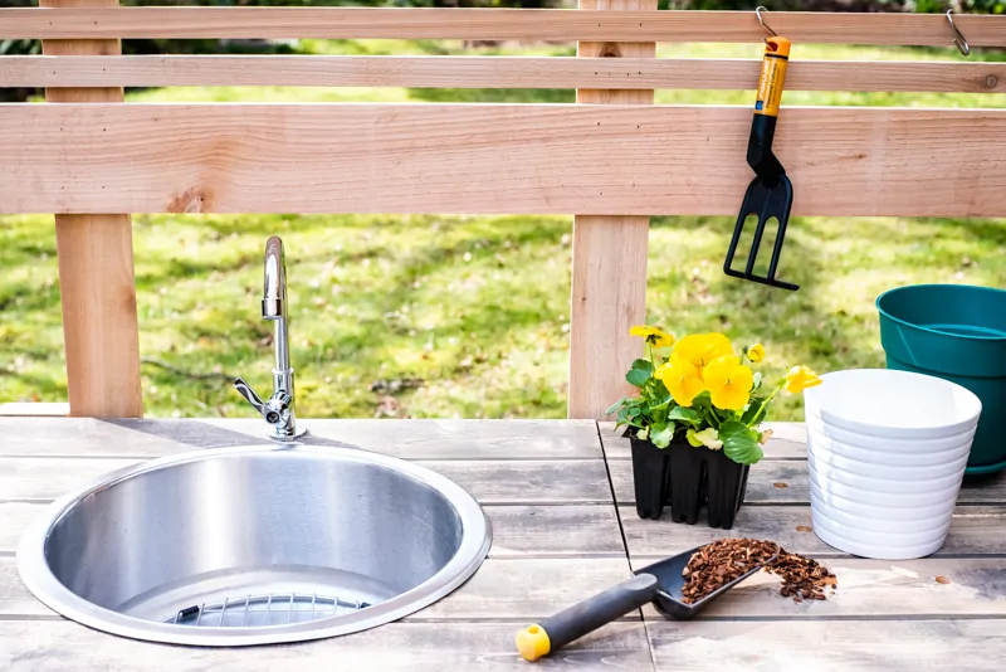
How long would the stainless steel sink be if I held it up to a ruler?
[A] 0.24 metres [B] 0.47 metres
B
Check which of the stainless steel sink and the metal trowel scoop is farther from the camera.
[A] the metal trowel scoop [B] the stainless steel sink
B
